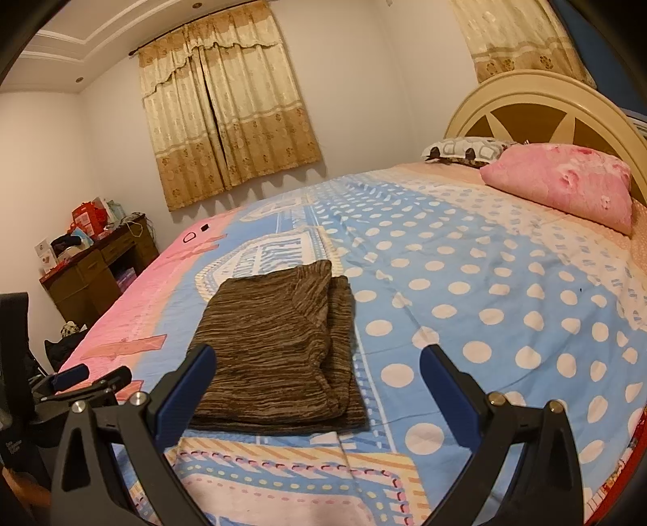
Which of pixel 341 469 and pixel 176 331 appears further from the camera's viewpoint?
pixel 176 331

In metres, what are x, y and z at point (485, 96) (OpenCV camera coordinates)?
(0.941, -0.997, 0.857)

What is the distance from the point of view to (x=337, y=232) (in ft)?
1.855

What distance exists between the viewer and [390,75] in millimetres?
1632

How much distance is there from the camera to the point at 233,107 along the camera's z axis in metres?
1.642

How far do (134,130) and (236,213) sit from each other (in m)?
1.750

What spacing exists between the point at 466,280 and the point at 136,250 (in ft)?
7.612

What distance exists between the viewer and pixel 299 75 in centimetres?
160.3

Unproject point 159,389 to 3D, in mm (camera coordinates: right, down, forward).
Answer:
(-55, 40, 67)

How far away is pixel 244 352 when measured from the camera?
0.250m

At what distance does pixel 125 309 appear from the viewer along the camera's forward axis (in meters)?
0.490

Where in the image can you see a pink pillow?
[566, 182]

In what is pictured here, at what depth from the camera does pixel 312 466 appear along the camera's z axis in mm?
150

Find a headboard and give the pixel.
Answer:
(538, 113)

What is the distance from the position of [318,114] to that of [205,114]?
3.201 ft

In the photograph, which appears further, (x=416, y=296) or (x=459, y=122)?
(x=459, y=122)

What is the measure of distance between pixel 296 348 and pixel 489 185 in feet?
2.519

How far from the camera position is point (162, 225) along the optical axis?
2.061 metres

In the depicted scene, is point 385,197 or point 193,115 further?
point 193,115
